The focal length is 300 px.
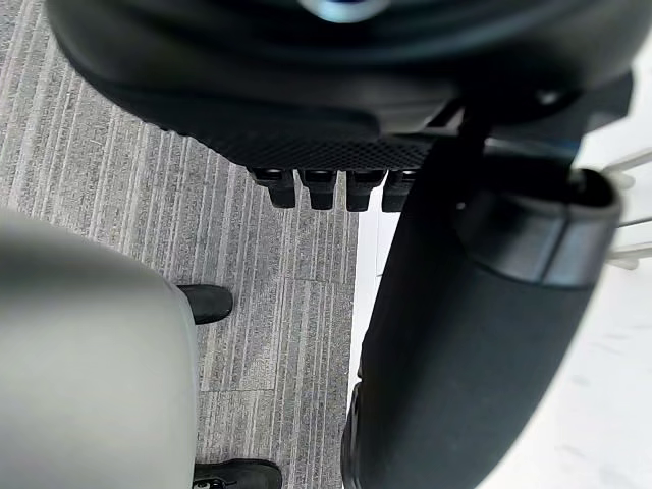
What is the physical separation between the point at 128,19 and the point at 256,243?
1.841ft

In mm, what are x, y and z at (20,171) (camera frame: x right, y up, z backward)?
(-511, 139, -477)

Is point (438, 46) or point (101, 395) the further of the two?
point (101, 395)

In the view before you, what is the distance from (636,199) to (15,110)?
32.04 inches

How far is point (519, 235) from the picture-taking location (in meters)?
0.041

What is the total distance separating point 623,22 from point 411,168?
4.4cm

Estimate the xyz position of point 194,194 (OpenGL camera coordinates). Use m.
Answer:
(-0.267, 0.118, -0.555)

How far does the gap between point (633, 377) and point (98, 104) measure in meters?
0.769

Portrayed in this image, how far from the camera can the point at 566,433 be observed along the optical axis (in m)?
0.241

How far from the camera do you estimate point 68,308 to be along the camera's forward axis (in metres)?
0.105

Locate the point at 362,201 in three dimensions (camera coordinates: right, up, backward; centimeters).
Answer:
(0.9, 2.5, -13.4)

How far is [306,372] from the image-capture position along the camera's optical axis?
0.587 meters

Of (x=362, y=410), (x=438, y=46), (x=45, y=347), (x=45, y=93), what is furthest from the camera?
(x=45, y=93)

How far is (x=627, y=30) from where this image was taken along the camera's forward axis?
0.043 metres

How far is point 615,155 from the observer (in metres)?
0.231

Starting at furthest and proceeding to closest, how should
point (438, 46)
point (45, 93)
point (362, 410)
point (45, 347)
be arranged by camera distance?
point (45, 93) > point (45, 347) > point (362, 410) > point (438, 46)

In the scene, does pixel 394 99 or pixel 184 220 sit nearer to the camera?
pixel 394 99

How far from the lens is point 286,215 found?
0.611 meters

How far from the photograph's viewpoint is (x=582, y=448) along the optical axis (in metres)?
0.229

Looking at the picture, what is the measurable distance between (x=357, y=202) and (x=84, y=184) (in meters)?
0.568

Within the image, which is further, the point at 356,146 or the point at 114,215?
the point at 114,215

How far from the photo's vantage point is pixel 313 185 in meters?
0.114

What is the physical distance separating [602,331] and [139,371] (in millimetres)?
298
